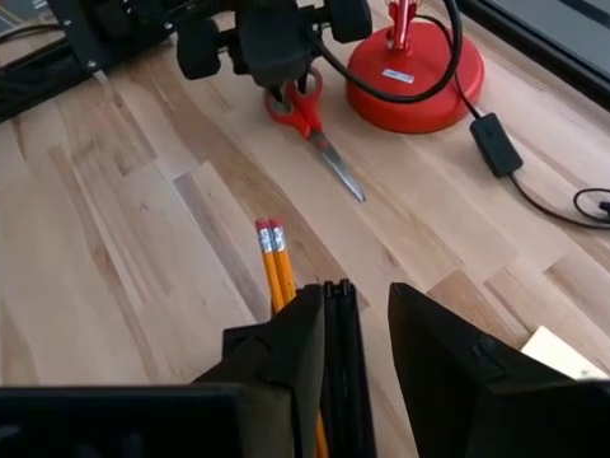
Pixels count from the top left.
What's the depth of the thin dark pen @ (339, 332) in this frame in millimetres? 254 mm
How far does the camera sit from the spot at (257, 205) in millimetres? 417 mm
Give the depth of the spot at (84, 347) relative to the camera. Measure in millimetres. 371 mm
closest to cam between the spot at (290, 99) and the spot at (50, 318)? the spot at (50, 318)
In this picture, how far from the camera is the spot at (392, 101) in millimetres? 422 mm
How far does the spot at (50, 318) sit from the thin dark pen @ (339, 332) in millimetres? 292 mm
